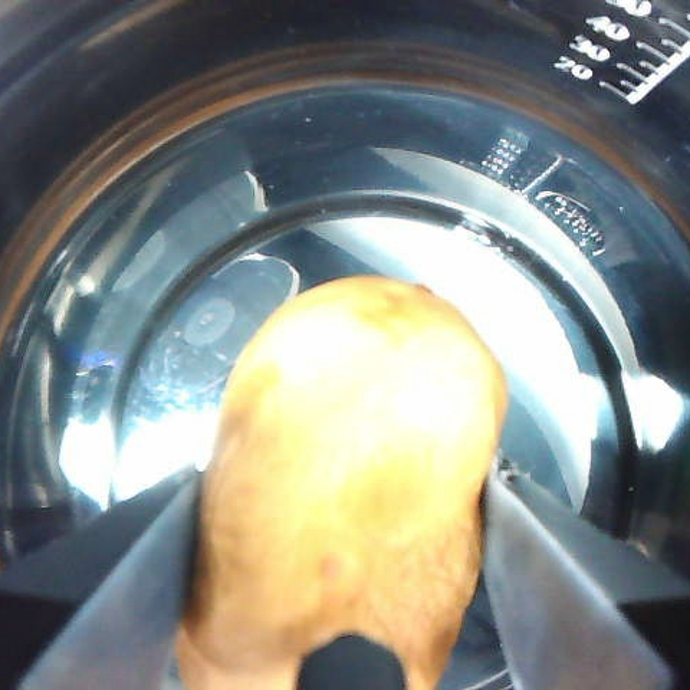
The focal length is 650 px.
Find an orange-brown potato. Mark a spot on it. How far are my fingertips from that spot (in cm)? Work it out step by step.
Where the fingertips would meet: at (340, 467), depth ≈ 13.4 cm
Orange-brown potato: at (351, 476), depth ≈ 10.1 cm
Forward = object depth - fingertip depth = 10.1 - 13.4 = -3.3 cm
Right of the fingertips ≈ 0.2 cm
Down from the fingertips ≈ -0.5 cm
Total distance = sqrt(forward^2 + right^2 + down^2) = sqrt((-3.3)^2 + 0.2^2 + (-0.5)^2) = 3.3 cm
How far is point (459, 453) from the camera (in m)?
0.107
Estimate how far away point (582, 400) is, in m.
0.176
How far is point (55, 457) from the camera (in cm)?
16.2
